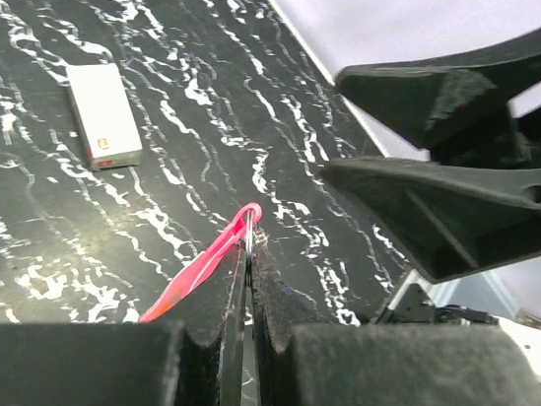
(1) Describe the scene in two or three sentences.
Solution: A wrist or gripper camera looks down at a black surface with white marble-like veining. Dark gripper jaws at the bottom hold a thin pink item with a looped end, and a small white box sits at the upper left. Large black angular parts come in from the right, with a pale area behind them.
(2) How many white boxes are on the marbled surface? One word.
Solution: One
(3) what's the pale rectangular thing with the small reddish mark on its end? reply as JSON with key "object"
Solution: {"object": "small white box"}
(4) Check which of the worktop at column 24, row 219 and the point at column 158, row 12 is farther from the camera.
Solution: The point at column 158, row 12
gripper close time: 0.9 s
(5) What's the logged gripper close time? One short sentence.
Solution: The gripper close time is 0.9 s.
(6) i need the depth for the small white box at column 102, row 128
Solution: 41.2 centimeters
